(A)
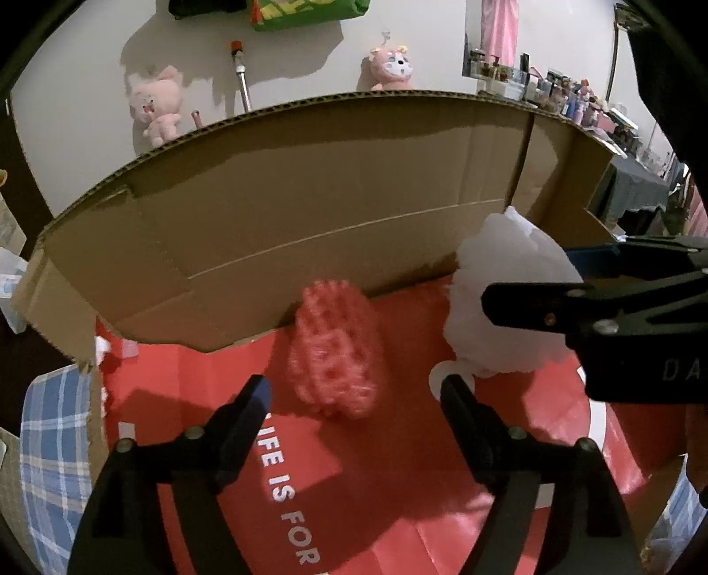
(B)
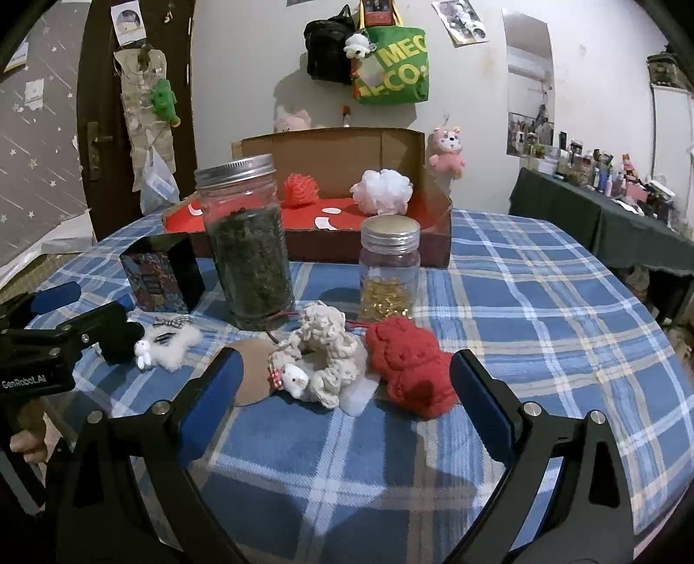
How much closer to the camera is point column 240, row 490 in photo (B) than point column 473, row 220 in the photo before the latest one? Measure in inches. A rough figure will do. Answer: 4 inches
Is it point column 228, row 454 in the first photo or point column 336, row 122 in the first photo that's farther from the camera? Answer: point column 336, row 122 in the first photo
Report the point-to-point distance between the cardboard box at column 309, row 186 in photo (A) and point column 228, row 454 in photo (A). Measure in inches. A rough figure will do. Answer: 5 inches
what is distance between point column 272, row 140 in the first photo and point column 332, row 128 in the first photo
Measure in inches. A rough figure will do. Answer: 1 inch
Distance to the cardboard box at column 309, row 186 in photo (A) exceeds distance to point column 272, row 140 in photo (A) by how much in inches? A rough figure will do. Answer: 1 inch
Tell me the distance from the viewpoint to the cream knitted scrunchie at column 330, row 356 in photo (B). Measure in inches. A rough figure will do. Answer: 6 inches
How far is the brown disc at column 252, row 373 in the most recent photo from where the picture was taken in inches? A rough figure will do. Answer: 6 inches
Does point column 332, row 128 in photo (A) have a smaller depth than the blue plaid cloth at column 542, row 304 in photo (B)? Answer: yes
